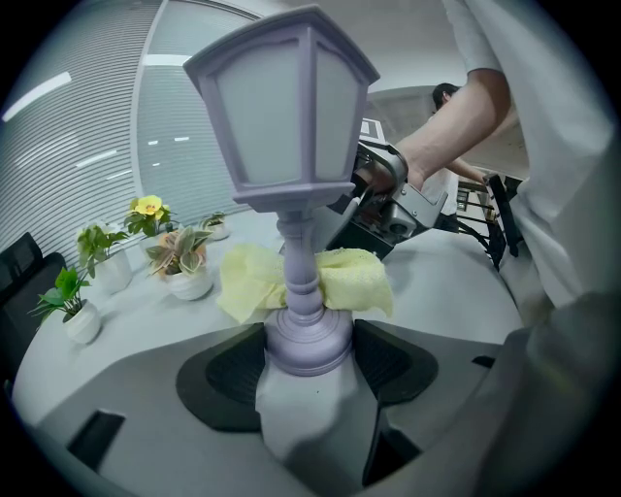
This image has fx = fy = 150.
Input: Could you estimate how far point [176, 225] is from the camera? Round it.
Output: 22 inches
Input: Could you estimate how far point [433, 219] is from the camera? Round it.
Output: 4 inches
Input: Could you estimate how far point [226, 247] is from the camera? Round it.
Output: 12 inches
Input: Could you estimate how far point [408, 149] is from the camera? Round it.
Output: 5 inches
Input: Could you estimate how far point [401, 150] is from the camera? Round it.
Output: 5 inches
